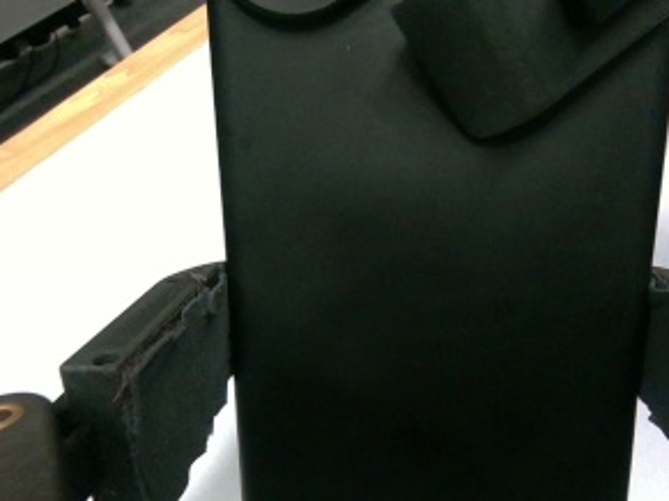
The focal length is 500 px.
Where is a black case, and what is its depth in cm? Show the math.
Location: (440, 253)
Edge pixels: (228, 271), (647, 278)
Apparent span = √((647 − 228)² + (278 − 271)²) = 419 px
Physical span ≈ 6.9 cm
Distance = focal length × physical span ÷ apparent span = 500 × 6.9 ÷ 419 = 8.2 cm
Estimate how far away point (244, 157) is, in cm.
8.0
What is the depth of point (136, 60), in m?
0.47
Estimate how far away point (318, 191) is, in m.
0.08
